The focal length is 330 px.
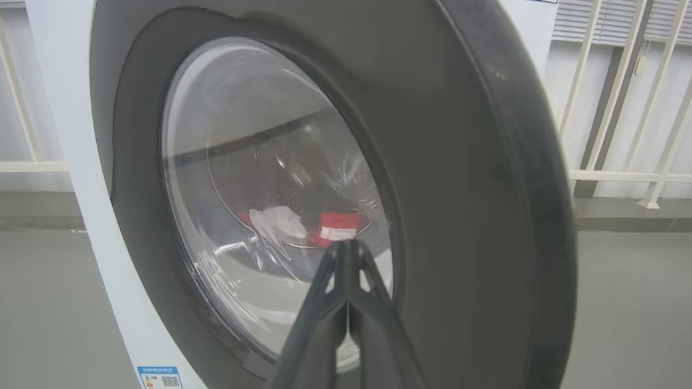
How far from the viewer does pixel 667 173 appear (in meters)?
1.404

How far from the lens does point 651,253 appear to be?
3.843ft

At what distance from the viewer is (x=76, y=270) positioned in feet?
3.222

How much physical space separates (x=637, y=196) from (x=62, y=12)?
2.124 m

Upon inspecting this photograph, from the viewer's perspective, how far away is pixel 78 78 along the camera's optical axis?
13.72 inches

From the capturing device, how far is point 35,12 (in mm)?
314

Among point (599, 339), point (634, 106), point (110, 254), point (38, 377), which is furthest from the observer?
point (634, 106)

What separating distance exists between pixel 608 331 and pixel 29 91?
73.47 inches

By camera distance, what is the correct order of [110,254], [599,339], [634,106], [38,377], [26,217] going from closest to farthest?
[110,254] → [38,377] → [599,339] → [26,217] → [634,106]

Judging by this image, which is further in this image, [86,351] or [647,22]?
[647,22]

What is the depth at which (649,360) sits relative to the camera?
721mm

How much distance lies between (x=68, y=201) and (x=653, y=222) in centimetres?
241.1

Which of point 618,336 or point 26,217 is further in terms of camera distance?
point 26,217

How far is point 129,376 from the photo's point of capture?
0.653 meters

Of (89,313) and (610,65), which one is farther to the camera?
(610,65)

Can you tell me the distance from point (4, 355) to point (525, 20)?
118.3 centimetres

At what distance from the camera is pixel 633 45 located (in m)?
1.199

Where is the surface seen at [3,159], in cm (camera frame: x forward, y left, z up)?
(111.4, 124.5, 12.8)

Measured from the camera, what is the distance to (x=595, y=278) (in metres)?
1.026

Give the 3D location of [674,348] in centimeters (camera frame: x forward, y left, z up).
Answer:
(75.4, -81.8, -38.2)

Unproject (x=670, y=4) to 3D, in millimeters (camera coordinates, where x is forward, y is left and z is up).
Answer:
(1118, -1199, 704)

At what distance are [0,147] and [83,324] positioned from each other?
0.814m

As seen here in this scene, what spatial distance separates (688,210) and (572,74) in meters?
0.855
